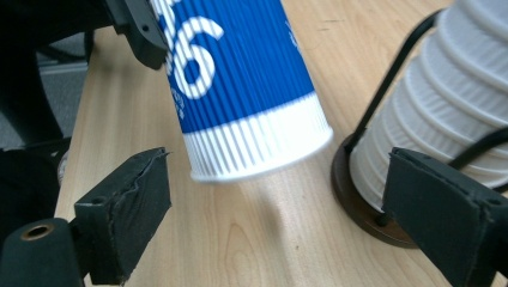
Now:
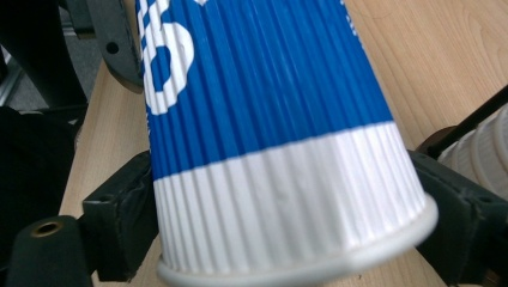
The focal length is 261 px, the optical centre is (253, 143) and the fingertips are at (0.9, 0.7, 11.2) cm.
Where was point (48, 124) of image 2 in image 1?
[31, 157]
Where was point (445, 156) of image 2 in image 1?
[355, 151]
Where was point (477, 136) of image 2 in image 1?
[375, 123]
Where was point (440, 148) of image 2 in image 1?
[352, 145]
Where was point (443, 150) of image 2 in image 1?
[355, 145]
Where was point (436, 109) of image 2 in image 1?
[354, 117]
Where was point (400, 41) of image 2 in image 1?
[327, 66]
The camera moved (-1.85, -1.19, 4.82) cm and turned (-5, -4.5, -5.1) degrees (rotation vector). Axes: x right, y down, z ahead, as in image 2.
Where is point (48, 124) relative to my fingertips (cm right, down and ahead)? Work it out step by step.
Match in image 1: (31, 157)
Lens distortion: small
Without the rotation = (31, 157) rotated by (5, 4.5, 5.1) degrees = (64, 116)
Parallax in x = 64 - 48 = 16 px
Pixels from centre = 64 - 253 = -189 px
Depth = (focal length * move right - pixels from centre * move ahead) / parallax = (261 * (-1.85) - (-189) * 4.82) / 16 = (-482.85 - (-910.98)) / 16 = 428.13 / 16 = 26.8 cm
Right of the camera ~ -21.3 cm
Down from the camera ~ -1.9 cm
Offset = (right, down, depth) - fingertips = (-21.3, -1.9, 26.8) - (0.9, 0.7, 11.2) = (-22.2, -2.6, 15.6) cm
Between the fingers? no
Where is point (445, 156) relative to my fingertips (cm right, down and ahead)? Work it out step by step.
Match in image 1: (355, 151)
Lens distortion: small
Without the rotation = (355, 151) rotated by (5, 4.5, 5.1) degrees = (379, 138)
Parallax in x = 379 - 445 = -66 px
Pixels from centre = 379 - 253 = 126 px
Depth = (focal length * move right - pixels from centre * move ahead) / parallax = (261 * (-1.85) - 126 * 4.82) / (-66) = (-482.85 - 607.32) / (-66) = -1090.17 / (-66) = 16.5 cm
Right of the camera = (x - centre x) * depth / focal length = (445 - 253) * 16.5 / 261 = 12.1 cm
Down from the camera = (y - centre y) * depth / focal length = (156 - 143) * 16.5 / 261 = 0.8 cm
Offset = (right, down, depth) - fingertips = (12.1, 0.8, 16.5) - (0.9, 0.7, 11.2) = (11.2, 0.1, 5.3) cm
Between the fingers? no
